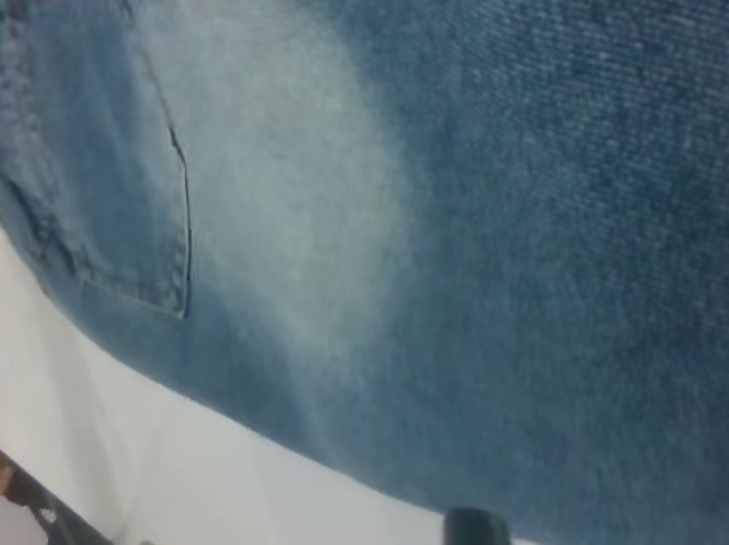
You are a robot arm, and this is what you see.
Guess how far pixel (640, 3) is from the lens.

5.5 inches

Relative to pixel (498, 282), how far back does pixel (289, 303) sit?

2.5 inches

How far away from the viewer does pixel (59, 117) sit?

13.2 inches

